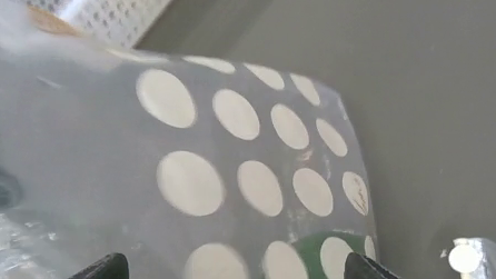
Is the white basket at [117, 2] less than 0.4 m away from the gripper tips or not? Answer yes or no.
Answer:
yes
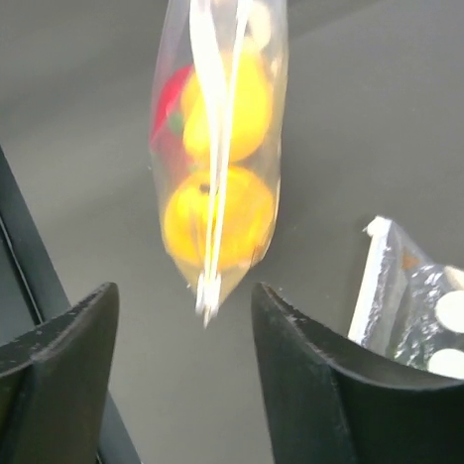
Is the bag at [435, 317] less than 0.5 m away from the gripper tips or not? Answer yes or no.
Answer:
yes
